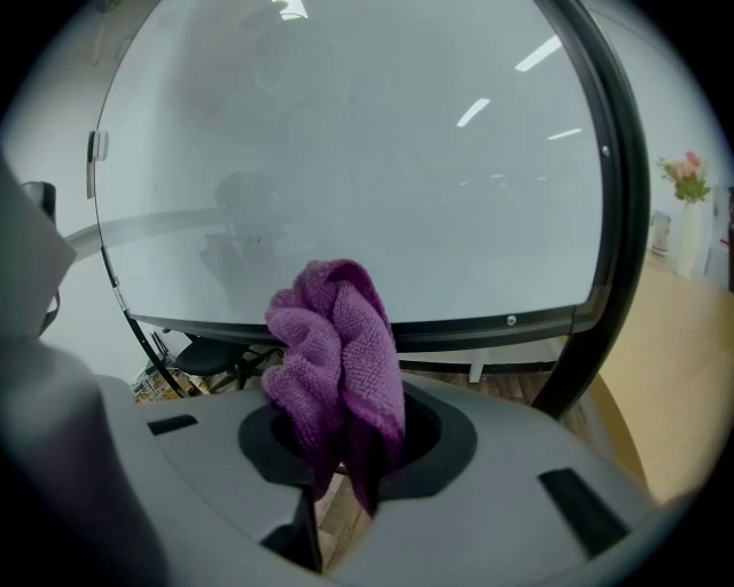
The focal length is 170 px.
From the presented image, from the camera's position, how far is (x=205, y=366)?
640 millimetres

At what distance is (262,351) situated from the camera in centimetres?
112.5

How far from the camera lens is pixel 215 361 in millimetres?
654

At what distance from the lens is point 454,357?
816 mm

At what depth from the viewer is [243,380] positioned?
917 mm
